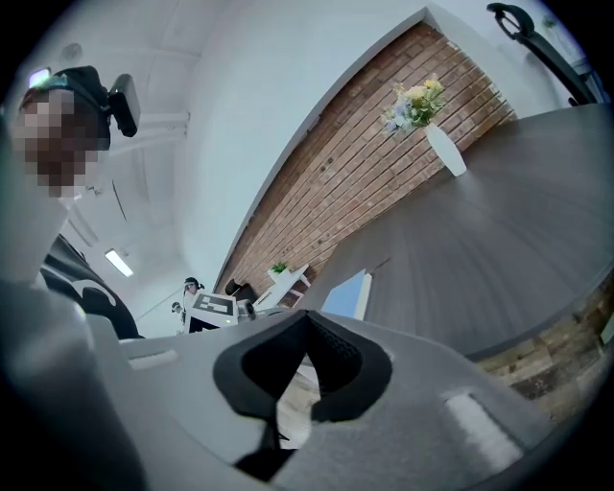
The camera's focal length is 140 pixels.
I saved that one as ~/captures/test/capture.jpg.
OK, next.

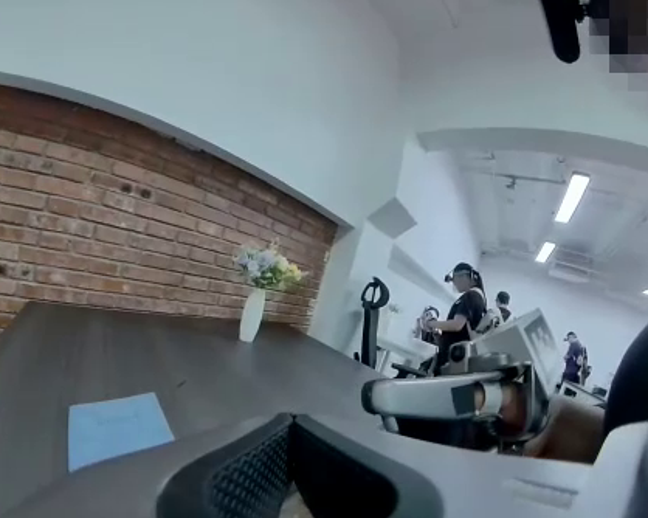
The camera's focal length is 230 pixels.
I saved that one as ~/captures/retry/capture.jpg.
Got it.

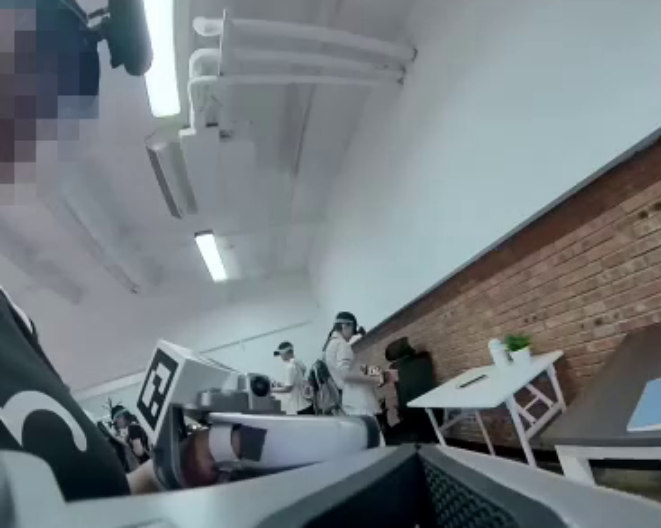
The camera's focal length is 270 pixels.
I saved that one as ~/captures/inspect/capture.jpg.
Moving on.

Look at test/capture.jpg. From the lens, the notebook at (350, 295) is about 34 cm away.
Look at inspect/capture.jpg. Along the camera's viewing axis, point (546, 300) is 107 cm out.
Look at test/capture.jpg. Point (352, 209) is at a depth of 86 cm.
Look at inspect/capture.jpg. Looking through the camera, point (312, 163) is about 289 cm away.
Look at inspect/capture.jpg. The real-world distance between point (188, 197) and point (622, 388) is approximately 304 cm.
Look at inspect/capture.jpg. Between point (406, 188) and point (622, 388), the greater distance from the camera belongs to point (406, 188).
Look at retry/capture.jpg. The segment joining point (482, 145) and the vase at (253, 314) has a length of 157 cm.
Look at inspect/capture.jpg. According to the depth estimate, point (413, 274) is 201 cm from the camera.
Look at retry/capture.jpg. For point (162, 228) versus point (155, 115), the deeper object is point (162, 228).
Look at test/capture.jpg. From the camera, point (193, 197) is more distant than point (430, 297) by 140 cm.
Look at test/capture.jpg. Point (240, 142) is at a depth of 88 cm.
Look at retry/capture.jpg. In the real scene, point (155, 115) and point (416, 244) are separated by 213 cm, point to point.
